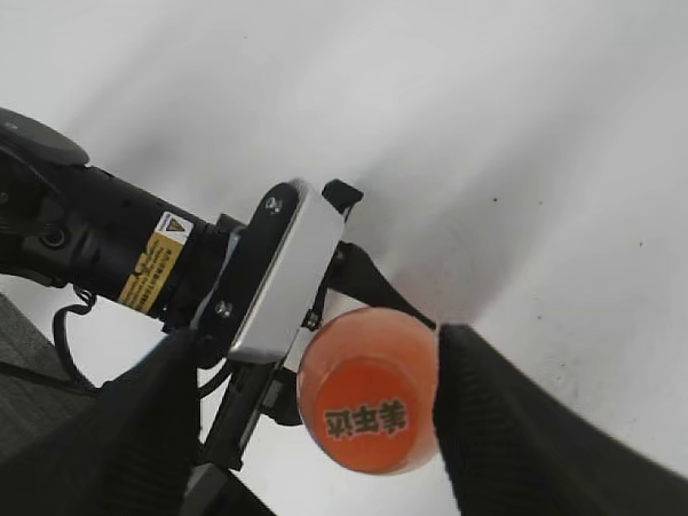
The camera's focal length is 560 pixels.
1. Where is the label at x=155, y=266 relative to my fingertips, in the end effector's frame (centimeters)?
7.2 left, 3.8 down and 13.4 forward
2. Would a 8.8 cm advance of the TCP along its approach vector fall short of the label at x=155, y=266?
Yes.
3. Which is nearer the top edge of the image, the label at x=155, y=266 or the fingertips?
The label at x=155, y=266.
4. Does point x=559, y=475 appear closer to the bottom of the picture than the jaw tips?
Yes.
